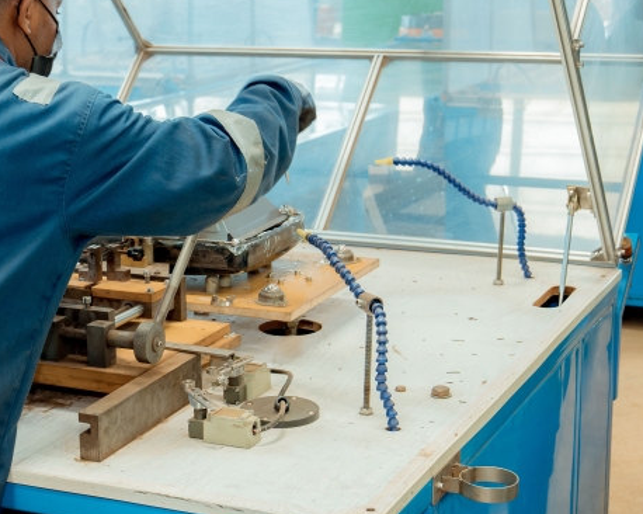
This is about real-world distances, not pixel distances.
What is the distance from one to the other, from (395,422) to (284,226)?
55cm

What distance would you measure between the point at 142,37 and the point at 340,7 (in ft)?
1.56

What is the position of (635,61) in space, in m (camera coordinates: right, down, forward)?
(0.62, -0.38, 2.41)

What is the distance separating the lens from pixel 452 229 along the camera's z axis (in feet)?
8.07

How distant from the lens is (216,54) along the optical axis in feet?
8.79

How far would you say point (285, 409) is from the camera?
1.56 metres

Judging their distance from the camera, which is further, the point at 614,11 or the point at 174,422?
the point at 614,11

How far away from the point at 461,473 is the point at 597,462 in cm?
87

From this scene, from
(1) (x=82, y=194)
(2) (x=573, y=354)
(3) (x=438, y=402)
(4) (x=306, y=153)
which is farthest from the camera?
(4) (x=306, y=153)

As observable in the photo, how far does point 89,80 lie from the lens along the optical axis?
281 centimetres

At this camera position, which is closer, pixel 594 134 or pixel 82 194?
pixel 82 194

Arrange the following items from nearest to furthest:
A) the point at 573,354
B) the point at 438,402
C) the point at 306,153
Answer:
the point at 438,402
the point at 573,354
the point at 306,153

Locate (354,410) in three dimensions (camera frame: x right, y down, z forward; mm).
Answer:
(43, 201, 1605)

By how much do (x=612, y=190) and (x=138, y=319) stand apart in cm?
106

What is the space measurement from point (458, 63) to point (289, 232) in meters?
0.66

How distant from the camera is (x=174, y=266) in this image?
5.77 feet

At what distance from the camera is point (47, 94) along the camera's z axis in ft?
4.41

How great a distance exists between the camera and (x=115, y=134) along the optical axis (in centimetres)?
134

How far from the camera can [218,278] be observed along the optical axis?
1.91 metres

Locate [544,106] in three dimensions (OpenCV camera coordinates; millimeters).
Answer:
(432, -292, 2380)

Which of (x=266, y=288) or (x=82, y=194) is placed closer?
(x=82, y=194)

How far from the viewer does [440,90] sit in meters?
2.51

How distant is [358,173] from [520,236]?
18.9 inches
